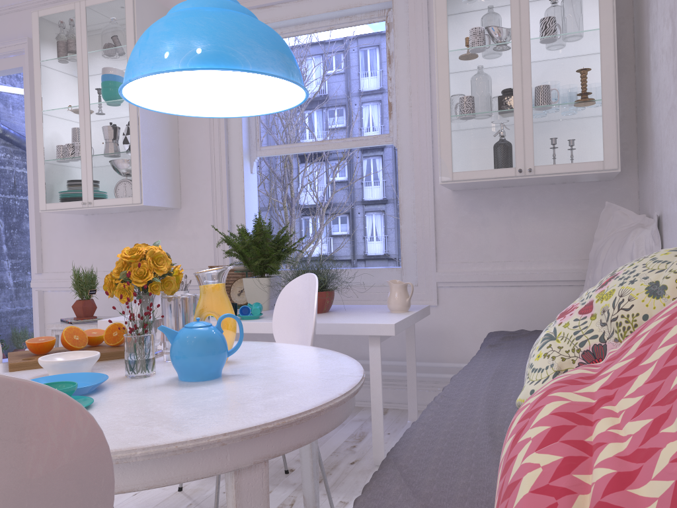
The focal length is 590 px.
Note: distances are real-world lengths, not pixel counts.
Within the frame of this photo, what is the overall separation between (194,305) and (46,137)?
270 centimetres

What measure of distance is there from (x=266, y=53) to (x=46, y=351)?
3.51ft

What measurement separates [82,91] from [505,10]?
2564mm

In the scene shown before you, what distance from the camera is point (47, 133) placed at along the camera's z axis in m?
3.78

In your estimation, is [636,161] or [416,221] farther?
[416,221]

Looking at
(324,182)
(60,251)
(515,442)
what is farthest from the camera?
(324,182)

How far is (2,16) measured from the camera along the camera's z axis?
4.42 metres

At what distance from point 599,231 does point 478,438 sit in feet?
6.15

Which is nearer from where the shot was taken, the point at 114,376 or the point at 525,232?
the point at 114,376

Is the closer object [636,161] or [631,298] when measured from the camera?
[631,298]

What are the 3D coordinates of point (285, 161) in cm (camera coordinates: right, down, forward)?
(-46, -81, 517)

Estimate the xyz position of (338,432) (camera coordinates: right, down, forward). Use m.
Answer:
(0.00, 0.90, 2.98)

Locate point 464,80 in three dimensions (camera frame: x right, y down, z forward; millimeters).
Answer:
(618, -851, 2875)

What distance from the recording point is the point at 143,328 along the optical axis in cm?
152

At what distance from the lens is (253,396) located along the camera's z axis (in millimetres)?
1234

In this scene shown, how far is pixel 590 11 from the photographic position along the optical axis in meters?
2.68

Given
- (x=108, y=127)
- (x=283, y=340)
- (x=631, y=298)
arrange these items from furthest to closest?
(x=108, y=127)
(x=283, y=340)
(x=631, y=298)

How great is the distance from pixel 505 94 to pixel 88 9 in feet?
8.56

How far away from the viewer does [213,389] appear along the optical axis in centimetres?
131

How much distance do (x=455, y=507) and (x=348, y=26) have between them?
3.21 m

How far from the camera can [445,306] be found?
3.32 m

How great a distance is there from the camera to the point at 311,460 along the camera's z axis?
1775 mm

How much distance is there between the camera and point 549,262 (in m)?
3.13
